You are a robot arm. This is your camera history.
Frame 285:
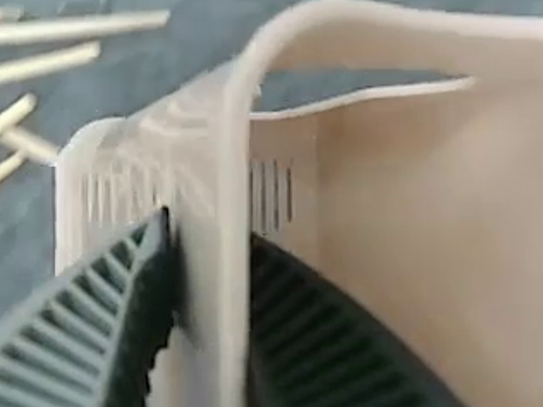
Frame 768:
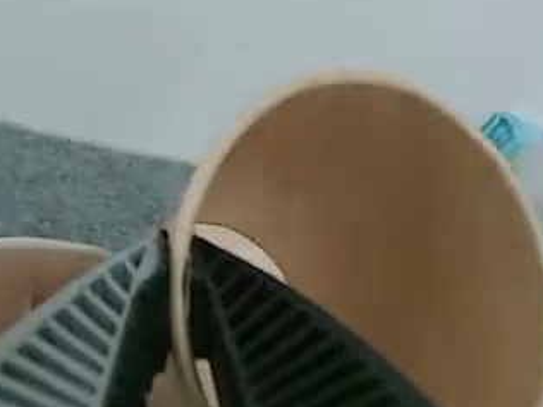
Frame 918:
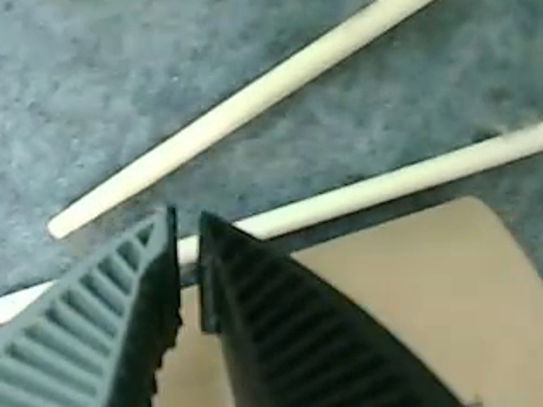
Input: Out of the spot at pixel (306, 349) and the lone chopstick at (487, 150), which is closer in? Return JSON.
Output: {"answer": "spot at pixel (306, 349)"}
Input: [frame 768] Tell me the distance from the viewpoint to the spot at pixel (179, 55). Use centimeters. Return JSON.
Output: {"answer_cm": 46.1}
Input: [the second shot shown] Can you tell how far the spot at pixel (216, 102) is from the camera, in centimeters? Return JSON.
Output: {"answer_cm": 49.6}
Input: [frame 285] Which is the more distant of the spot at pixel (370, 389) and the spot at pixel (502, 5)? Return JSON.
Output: {"answer": "spot at pixel (502, 5)"}
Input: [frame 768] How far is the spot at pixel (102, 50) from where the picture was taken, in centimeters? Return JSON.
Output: {"answer_cm": 44.4}
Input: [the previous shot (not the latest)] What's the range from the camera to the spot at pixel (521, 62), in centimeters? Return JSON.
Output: {"answer_cm": 53.1}
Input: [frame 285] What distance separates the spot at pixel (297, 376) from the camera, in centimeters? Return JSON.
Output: {"answer_cm": 9.7}
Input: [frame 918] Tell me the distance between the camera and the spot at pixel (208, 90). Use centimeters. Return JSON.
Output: {"answer_cm": 15.2}
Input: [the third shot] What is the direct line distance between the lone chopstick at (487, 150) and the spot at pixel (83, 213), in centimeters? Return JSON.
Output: {"answer_cm": 8.5}
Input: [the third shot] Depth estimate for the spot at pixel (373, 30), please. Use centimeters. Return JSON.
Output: {"answer_cm": 14.5}
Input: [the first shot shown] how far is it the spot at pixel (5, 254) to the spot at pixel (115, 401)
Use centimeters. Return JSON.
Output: {"answer_cm": 18.8}
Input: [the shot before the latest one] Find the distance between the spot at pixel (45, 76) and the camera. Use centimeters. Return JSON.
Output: {"answer_cm": 44.8}
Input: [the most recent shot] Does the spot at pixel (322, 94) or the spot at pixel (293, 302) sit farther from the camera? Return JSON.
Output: {"answer": "spot at pixel (322, 94)"}
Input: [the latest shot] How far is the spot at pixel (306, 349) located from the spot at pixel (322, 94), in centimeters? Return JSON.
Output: {"answer_cm": 6.7}
